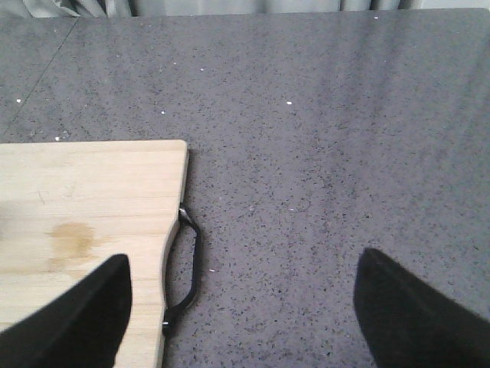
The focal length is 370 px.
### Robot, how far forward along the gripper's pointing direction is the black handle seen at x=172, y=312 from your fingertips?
12.2 centimeters

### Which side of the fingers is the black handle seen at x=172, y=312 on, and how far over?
Left: 5.3 centimeters

